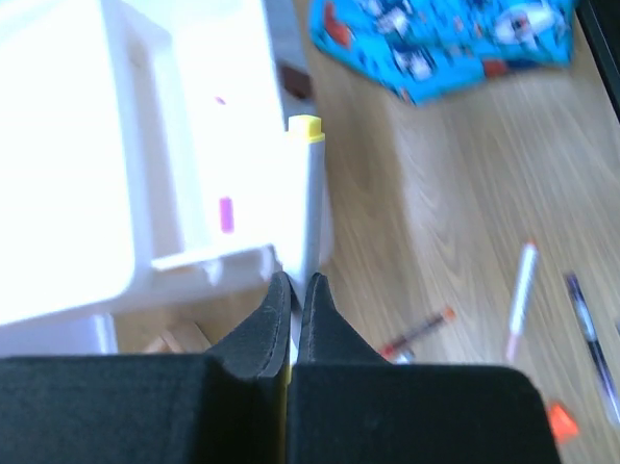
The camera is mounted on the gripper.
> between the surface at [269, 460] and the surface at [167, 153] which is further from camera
the surface at [167, 153]
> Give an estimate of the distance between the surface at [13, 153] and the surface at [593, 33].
0.561 meters
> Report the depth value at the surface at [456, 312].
0.431 meters
